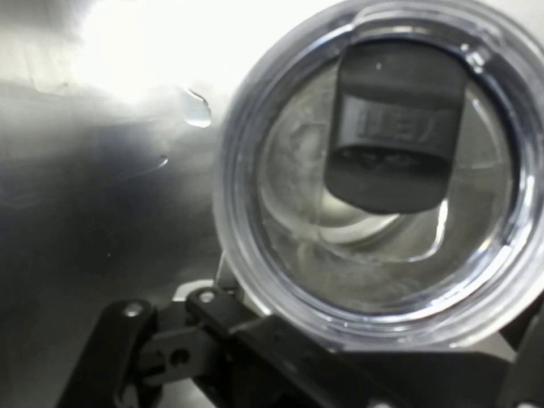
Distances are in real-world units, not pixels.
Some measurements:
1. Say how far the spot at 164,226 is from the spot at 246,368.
The estimated distance from the spot at 246,368 to the spot at 164,226 is 127mm.
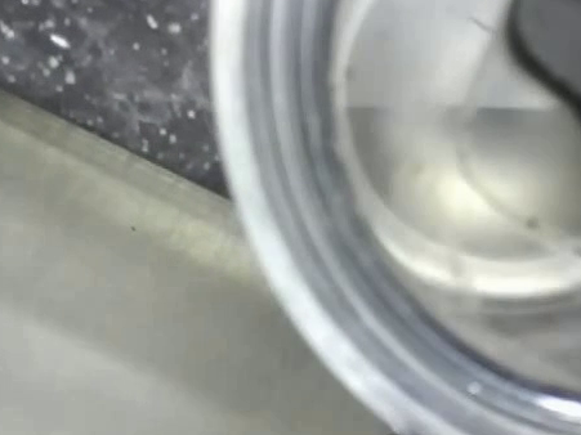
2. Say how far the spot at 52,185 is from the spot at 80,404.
The estimated distance from the spot at 80,404 to the spot at 52,185 is 79mm.
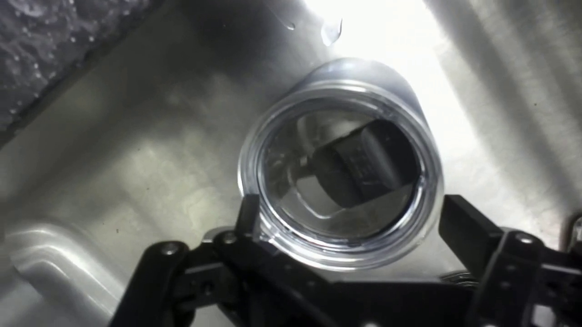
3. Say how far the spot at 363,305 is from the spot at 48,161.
The estimated distance from the spot at 48,161 to the spot at 363,305 is 248mm.
